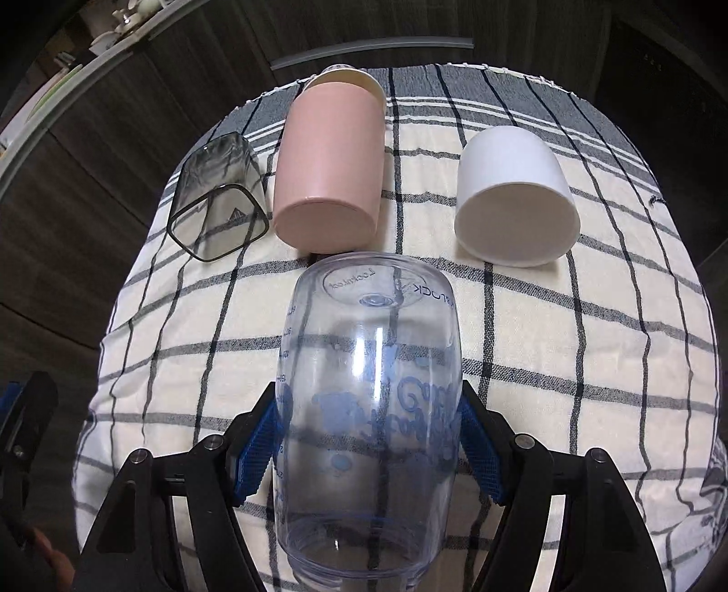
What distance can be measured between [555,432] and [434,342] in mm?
94

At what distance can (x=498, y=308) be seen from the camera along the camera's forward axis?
14.5cm

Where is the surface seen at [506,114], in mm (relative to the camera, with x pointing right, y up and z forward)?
(140, 203, 206)

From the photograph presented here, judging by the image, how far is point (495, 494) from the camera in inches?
2.49

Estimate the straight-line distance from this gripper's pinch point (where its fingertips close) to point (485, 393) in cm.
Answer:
5.8

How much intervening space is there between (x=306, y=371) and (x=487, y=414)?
6.4 cm

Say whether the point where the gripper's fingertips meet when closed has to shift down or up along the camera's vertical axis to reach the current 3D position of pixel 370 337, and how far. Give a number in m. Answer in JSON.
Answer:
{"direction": "up", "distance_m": 0.029}

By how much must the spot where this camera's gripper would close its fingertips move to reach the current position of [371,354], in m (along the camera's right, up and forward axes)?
(0.000, 0.024, -0.044)

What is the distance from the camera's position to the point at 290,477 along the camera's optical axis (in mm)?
80

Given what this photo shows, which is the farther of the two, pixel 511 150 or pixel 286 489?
pixel 511 150

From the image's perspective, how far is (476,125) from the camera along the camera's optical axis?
0.20 m

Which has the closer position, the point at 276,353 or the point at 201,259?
the point at 276,353

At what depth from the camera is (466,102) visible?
0.22 m

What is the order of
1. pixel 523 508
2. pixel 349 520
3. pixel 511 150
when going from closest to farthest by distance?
pixel 523 508
pixel 349 520
pixel 511 150

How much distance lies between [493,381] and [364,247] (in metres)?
0.11

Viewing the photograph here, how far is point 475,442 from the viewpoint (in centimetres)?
8.5

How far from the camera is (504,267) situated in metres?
0.15

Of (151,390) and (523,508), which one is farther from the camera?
(151,390)

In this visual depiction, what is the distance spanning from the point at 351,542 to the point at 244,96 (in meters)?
1.06

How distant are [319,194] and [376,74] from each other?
30.2cm

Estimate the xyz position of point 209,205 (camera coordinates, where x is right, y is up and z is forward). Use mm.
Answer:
(-149, 102, 218)

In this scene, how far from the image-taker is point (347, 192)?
0.422 feet

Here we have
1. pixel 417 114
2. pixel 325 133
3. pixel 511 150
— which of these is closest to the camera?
pixel 511 150

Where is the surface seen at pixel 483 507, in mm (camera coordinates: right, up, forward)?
(57, -96, 106)

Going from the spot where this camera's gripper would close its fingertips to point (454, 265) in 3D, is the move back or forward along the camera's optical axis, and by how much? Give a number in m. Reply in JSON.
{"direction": "forward", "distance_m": 0.029}

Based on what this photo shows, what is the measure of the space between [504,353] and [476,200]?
79 millimetres

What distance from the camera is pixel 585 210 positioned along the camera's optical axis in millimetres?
155
